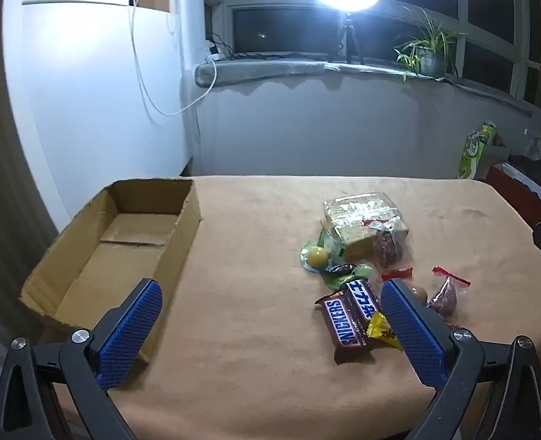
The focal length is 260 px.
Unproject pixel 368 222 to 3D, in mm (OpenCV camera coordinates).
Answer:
(125, 4, 315)

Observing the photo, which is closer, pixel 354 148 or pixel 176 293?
pixel 176 293

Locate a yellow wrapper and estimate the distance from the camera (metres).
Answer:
[379, 329], 0.222 metres

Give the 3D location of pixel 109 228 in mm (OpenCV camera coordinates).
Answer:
(-266, 17, 370)

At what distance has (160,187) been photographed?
0.38 metres

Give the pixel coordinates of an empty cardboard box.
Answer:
(124,244)

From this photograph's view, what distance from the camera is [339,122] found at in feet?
2.72

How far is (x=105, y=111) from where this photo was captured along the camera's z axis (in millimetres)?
384

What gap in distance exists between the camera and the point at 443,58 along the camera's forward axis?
0.65 meters

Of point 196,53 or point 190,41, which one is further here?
point 196,53

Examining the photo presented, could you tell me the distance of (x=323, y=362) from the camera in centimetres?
21.8

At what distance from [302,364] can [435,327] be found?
0.599 feet

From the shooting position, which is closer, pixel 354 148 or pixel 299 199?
pixel 299 199

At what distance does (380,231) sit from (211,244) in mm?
226

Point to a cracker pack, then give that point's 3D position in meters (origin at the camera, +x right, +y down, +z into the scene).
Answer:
(363, 220), at (0.123, 0.001, 0.327)

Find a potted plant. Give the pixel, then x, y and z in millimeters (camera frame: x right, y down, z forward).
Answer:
(428, 46), at (563, -601, 636)

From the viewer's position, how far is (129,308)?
0.255 feet

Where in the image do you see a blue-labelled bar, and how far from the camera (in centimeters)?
(363, 297), 25.2 centimeters

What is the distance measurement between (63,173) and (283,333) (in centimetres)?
37.1

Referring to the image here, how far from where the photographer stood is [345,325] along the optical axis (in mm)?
231

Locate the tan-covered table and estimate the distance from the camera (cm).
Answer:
(260, 244), 35.4 cm

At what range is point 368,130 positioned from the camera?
0.84 m

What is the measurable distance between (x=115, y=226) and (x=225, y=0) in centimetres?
147.8
